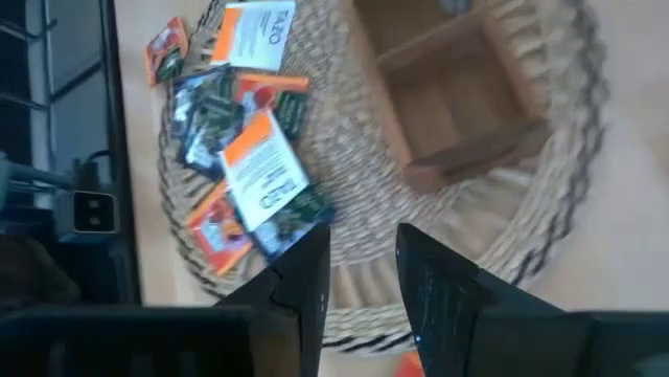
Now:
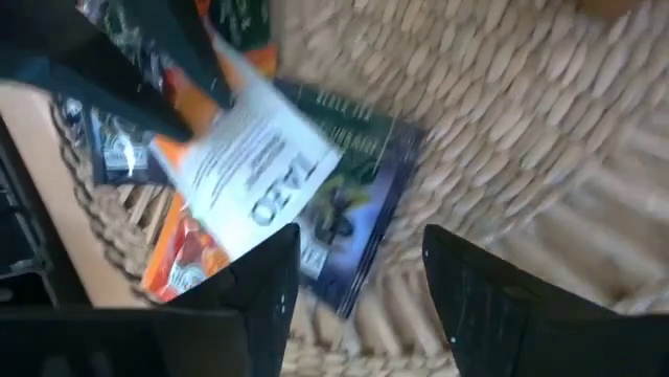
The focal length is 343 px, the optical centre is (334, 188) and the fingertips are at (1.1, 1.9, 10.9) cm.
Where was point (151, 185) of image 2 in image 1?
[206, 176]
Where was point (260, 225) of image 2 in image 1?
[263, 208]
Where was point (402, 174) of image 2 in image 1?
[326, 223]
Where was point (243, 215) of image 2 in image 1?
[256, 201]
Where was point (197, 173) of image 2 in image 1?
[239, 174]
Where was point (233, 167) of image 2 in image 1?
[259, 175]
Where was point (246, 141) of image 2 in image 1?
[268, 164]
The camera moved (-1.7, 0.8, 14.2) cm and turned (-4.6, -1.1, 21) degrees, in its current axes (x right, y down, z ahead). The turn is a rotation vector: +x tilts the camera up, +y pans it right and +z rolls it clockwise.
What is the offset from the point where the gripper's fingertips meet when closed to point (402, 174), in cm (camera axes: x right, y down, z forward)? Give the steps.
In image 1: (326, 223)
Lens distortion: small
Without the rotation = (326, 223) rotated by (4.6, 1.1, -21) degrees = (340, 195)
Disparity in x = 340 − 402 = -62 px
Pixels from centre = 340 − 334 = 6 px
Depth = (focal length × move right − pixels from centre × move ahead) ÷ disparity = (343 × (-1.7) − 6 × 14.2) ÷ (-62) = (-583.1 − 85.2) ÷ (-62) = -668.3 ÷ (-62) = 10.8 cm
Right of the camera = (x − centre x) × depth ÷ focal length = (402 − 334) × 10.8 ÷ 343 = 2.1 cm
Down from the camera = (y − centre y) × depth ÷ focal length = (174 − 188) × 10.8 ÷ 343 = -0.4 cm
From the fingertips = (right, down, depth) − fingertips = (2.1, -0.4, 10.8) − (1.1, 1.9, 10.9) = (1.0, -2.3, -0.1) cm
Between the fingers? no
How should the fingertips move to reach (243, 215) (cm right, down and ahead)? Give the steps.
In image 1: (256, 201)
Lens distortion: small
Without the rotation = (256, 201) rotated by (4.6, 1.1, -21) degrees = (268, 200)
Disparity in x = 268 − 243 = 25 px
Pixels from centre = 268 − 334 = -66 px
Depth = (focal length × move right − pixels from centre × move ahead) ÷ disparity = (343 × (-1.7) − (-66) × 14.2) ÷ 25 = (-583.1 − (-937.2)) ÷ 25 = 354.1 ÷ 25 = 14.2 cm
Right of the camera = (x − centre x) × depth ÷ focal length = (243 − 334) × 14.2 ÷ 343 = -3.8 cm
Down from the camera = (y − centre y) × depth ÷ focal length = (215 − 188) × 14.2 ÷ 343 = 1.1 cm
From the fingertips = (right, down, depth) − fingertips = (-3.8, 1.1, 14.2) − (1.1, 1.9, 10.9) = (-4.9, -0.8, 3.3) cm
Between the fingers? no
